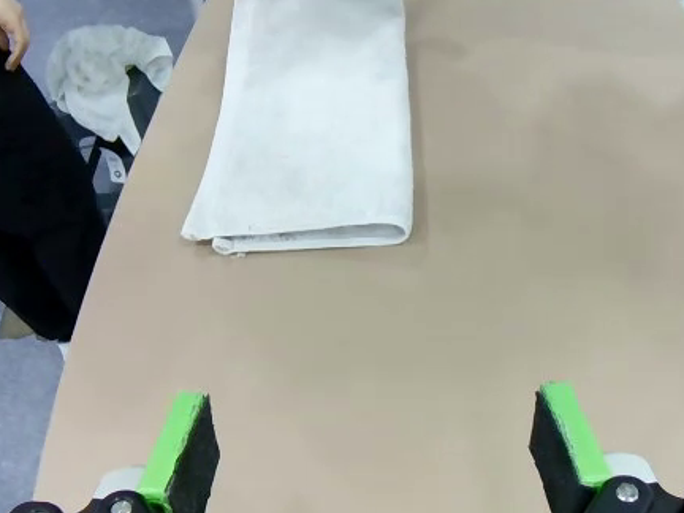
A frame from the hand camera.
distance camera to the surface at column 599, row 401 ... 33.7 cm
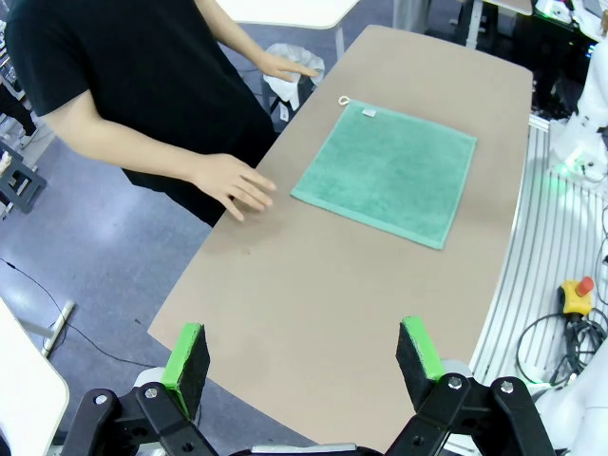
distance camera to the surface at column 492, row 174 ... 71.7 cm
